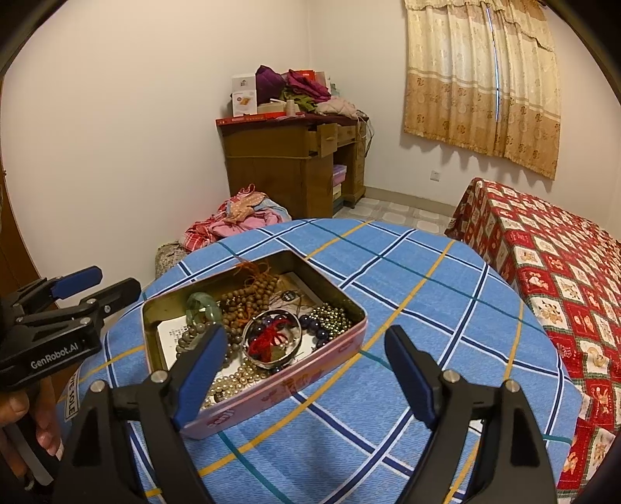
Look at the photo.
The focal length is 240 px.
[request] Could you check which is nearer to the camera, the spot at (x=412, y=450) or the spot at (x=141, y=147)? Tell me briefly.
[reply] The spot at (x=412, y=450).
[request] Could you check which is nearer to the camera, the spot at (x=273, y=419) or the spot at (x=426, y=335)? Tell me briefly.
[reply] The spot at (x=273, y=419).
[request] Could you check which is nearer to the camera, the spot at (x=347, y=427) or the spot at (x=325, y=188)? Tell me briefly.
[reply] The spot at (x=347, y=427).
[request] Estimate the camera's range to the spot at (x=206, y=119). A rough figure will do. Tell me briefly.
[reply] Estimated at 1074 millimeters.
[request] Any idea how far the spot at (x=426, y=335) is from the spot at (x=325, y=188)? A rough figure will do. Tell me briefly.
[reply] 1236 millimeters
